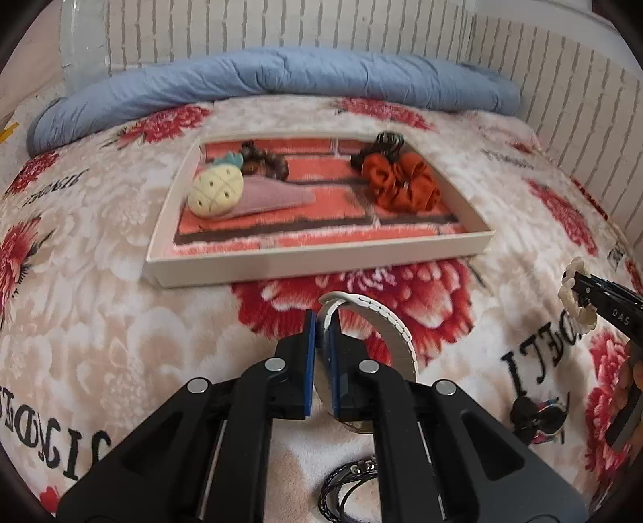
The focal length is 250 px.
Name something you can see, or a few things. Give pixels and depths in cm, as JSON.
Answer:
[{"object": "tray", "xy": [321, 262], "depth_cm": 19.1}, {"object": "watch", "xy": [385, 326], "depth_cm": 12.3}]

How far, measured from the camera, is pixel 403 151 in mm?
376

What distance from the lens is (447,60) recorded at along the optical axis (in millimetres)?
916

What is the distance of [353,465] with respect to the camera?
10.8 cm

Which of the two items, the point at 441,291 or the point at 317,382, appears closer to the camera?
the point at 317,382

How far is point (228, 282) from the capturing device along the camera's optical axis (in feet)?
0.628

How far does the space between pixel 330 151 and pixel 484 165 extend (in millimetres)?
352

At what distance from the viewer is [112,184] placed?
26.8 centimetres

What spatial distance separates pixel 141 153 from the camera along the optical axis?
338 mm

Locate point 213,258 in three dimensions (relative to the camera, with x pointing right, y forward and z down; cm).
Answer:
(-7.4, 16.2, 0.2)

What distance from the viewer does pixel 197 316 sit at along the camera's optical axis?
168 mm

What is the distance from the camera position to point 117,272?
6.80 inches

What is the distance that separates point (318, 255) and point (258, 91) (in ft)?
2.127

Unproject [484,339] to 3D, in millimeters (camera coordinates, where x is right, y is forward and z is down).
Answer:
(144, 177, 74)

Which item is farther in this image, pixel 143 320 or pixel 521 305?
pixel 521 305

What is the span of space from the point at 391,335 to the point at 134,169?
0.415m

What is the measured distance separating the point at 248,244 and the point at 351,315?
108 mm

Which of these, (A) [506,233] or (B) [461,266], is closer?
(B) [461,266]
